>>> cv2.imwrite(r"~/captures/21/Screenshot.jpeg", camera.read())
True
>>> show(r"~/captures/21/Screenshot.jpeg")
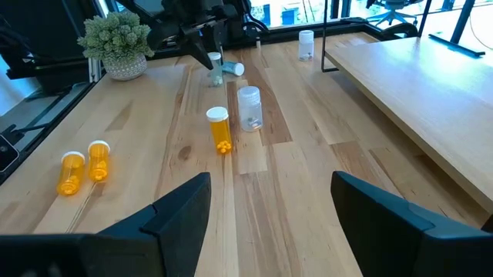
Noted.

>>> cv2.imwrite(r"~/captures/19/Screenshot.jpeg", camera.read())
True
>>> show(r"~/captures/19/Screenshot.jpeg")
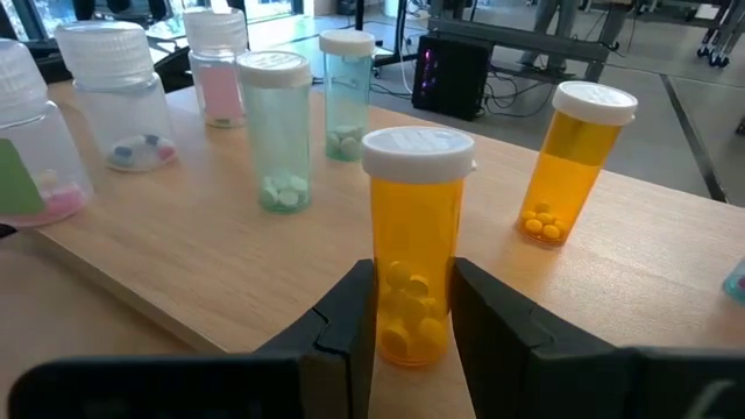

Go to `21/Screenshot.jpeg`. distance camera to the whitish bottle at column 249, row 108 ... 354 millimetres.
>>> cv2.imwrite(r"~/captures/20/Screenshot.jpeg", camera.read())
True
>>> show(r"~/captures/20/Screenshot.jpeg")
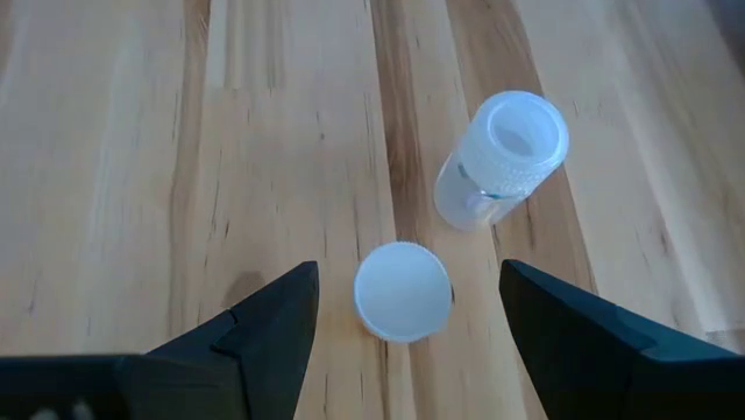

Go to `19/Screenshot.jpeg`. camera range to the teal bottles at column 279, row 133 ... 144 millimetres.
